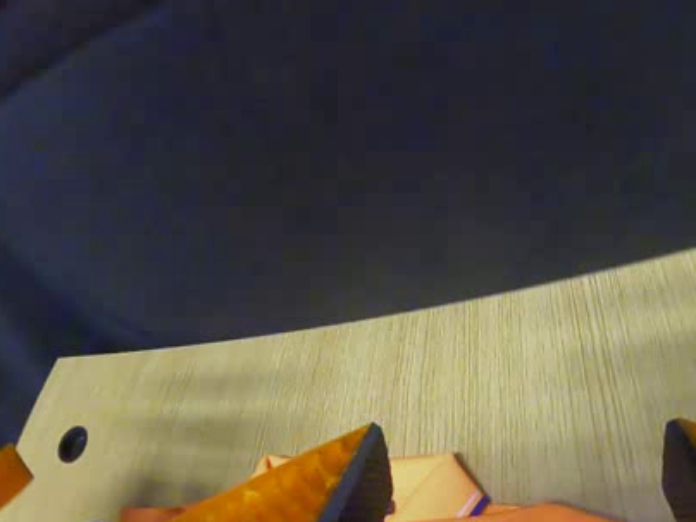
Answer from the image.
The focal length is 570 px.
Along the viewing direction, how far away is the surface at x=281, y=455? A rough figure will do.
379 mm
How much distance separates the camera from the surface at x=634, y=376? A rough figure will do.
293 mm
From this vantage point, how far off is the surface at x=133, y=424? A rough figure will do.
483 mm
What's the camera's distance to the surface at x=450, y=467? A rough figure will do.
300 mm
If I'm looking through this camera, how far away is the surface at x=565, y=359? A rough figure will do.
329 mm
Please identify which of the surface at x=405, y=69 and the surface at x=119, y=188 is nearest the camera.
The surface at x=405, y=69
